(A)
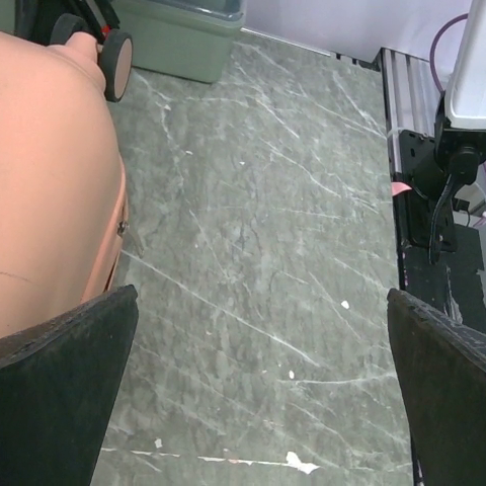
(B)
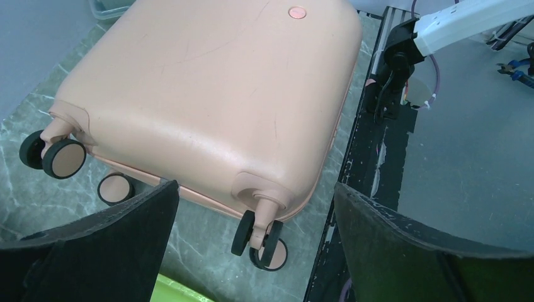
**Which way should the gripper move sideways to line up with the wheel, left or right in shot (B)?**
left

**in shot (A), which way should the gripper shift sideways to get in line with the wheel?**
left

